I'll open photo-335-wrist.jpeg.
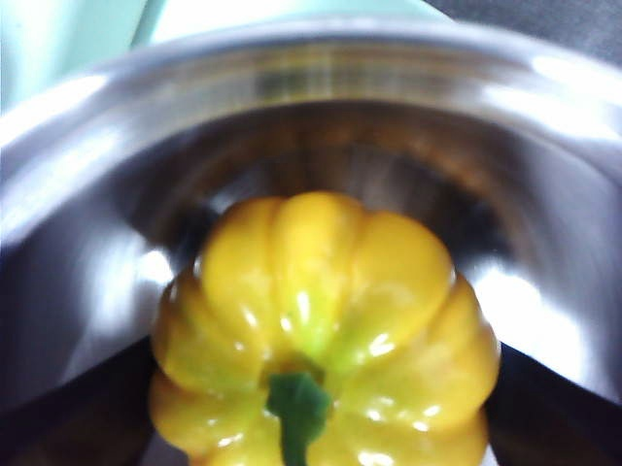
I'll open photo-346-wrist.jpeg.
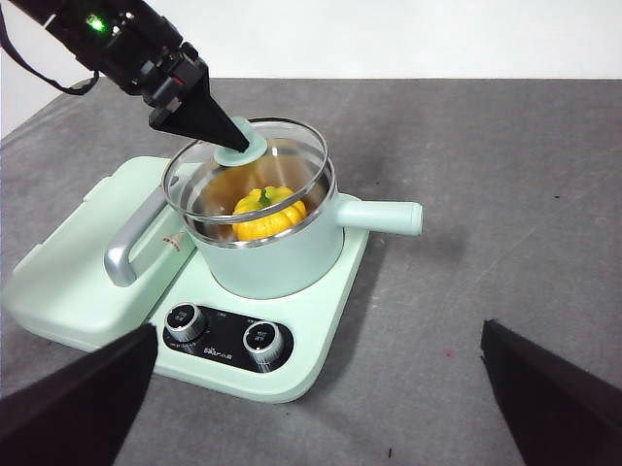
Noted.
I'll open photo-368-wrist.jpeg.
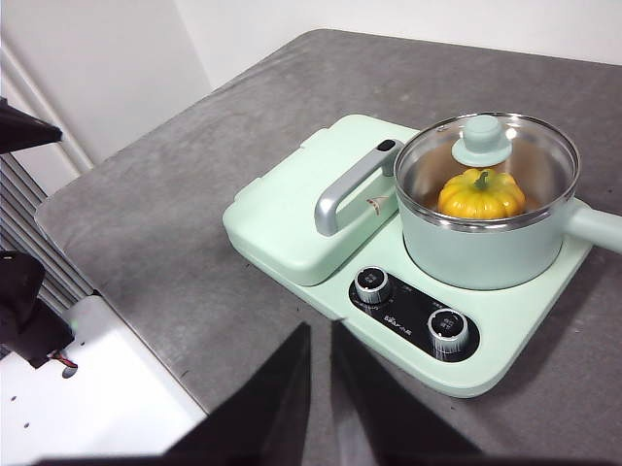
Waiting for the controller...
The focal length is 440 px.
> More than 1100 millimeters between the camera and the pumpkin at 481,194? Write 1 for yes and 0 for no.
0
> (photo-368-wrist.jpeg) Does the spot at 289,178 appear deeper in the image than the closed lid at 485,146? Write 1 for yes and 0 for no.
1
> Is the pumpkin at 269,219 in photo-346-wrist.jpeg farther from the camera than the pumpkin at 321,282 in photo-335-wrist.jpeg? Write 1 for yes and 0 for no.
1
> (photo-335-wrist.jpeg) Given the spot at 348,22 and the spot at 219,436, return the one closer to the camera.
spot at 219,436
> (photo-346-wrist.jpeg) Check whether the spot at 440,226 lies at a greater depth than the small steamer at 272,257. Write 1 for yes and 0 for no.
1
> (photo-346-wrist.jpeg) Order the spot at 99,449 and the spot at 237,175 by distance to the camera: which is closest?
spot at 99,449
